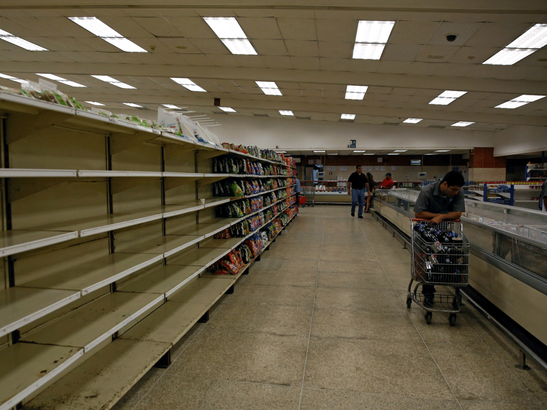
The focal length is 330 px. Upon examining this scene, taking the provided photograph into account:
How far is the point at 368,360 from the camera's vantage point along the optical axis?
2.49 meters

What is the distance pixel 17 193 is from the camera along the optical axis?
1806 millimetres

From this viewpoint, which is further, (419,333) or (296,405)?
(419,333)

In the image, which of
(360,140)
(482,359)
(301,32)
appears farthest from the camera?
(360,140)

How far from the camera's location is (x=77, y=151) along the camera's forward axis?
228cm

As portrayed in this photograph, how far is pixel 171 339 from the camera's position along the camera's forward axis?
2.40 meters

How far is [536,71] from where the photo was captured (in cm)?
657

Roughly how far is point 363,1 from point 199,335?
440 cm

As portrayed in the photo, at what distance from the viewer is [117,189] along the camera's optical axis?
2.56 m

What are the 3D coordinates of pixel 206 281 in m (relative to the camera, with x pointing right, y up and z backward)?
(-0.74, -0.85, -3.71)

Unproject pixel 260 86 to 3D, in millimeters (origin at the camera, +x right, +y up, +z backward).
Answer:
(-361, 3199, -8992)

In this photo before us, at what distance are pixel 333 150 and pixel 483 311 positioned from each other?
478 inches

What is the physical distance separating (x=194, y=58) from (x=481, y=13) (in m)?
5.25

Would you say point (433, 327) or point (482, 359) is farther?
point (433, 327)

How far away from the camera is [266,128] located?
14477 millimetres

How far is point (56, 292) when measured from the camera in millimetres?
1748

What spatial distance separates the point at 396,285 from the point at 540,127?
36.1 ft

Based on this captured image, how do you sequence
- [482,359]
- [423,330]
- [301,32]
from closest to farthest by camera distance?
[482,359] → [423,330] → [301,32]

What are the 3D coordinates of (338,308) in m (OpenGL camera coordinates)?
(0.67, -1.08, -3.48)

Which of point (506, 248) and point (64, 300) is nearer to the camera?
point (64, 300)

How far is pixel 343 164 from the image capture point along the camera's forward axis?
17.4 metres

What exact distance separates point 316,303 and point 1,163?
9.74 feet

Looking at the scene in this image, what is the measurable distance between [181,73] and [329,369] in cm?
720
